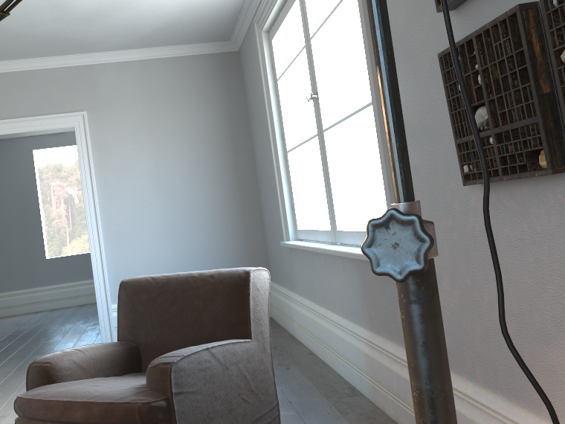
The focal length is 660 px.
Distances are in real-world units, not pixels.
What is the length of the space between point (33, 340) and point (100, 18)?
12.1 ft

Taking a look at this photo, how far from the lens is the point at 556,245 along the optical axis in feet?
5.53

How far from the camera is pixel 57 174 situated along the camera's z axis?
12295mm

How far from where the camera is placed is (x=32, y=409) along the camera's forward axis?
253 centimetres

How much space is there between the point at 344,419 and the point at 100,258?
12.1 ft

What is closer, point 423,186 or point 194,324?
point 423,186

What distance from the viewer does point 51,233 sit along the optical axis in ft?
40.2

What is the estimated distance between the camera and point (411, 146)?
8.27 ft

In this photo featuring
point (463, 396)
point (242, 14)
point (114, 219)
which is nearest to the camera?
point (463, 396)

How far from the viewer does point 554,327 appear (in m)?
1.75

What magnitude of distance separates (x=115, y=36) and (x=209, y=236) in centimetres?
205

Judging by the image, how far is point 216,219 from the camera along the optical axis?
21.1 feet

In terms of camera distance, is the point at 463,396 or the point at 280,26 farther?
the point at 280,26

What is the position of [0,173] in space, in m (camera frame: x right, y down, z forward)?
(-4.25, -0.58, 9.89)

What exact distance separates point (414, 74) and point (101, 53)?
4.52m

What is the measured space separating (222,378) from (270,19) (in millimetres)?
3031

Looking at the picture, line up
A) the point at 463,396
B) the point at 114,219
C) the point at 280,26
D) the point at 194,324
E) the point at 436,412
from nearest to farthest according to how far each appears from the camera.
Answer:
the point at 436,412 < the point at 463,396 < the point at 194,324 < the point at 280,26 < the point at 114,219

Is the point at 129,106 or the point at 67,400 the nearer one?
the point at 67,400

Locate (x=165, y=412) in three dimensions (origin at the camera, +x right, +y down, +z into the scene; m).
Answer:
(-0.41, 0.71, 2.36)

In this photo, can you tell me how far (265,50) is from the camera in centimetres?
512

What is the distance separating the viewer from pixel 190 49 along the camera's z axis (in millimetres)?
6392

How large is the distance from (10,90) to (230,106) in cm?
207

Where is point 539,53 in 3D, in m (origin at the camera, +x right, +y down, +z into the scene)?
(0.61, -0.38, 1.56)
